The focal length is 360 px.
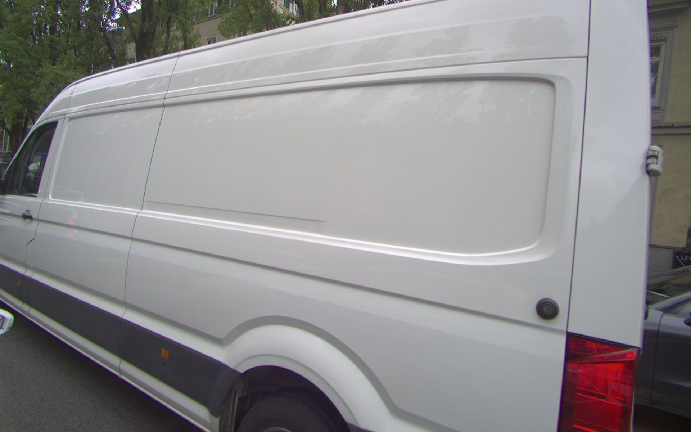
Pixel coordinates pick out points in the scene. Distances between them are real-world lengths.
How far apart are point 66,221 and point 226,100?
1.84 meters

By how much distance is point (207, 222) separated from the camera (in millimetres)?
1999

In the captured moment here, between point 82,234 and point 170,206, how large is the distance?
102 cm

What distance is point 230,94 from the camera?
2.04 metres

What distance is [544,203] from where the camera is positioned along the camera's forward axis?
105 centimetres

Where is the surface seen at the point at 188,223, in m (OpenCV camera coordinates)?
(-0.93, -0.01, 2.08)

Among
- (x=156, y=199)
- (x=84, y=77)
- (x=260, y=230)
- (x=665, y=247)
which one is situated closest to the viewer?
(x=665, y=247)

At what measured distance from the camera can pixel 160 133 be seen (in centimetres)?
236

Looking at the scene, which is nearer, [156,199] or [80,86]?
[156,199]

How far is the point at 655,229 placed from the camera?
1050mm

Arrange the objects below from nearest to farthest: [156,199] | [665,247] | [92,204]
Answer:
1. [665,247]
2. [156,199]
3. [92,204]

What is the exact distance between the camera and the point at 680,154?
1.08m

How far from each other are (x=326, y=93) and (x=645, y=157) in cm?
115

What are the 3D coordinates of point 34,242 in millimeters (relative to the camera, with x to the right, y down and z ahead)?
(-2711, 144, 3082)

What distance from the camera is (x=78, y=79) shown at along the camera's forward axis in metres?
3.25

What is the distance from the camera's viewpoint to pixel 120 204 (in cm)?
249

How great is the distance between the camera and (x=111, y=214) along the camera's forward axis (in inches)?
98.5

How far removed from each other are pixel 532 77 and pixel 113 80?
3125 millimetres

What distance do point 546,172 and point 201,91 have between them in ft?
6.65

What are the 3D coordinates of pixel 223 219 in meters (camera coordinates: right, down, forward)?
(-0.67, -0.03, 1.93)

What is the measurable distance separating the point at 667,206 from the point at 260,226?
1491mm

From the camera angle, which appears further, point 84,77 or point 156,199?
point 84,77
